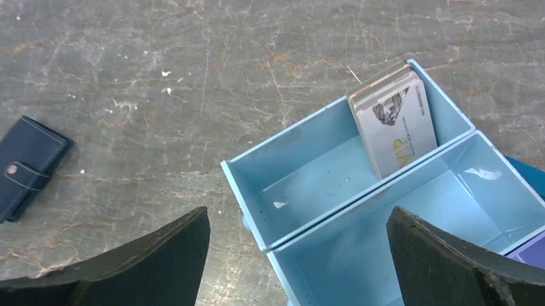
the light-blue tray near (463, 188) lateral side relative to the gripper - right
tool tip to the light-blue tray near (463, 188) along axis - 8 cm
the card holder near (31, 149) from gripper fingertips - 35 cm
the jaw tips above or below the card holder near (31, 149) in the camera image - below
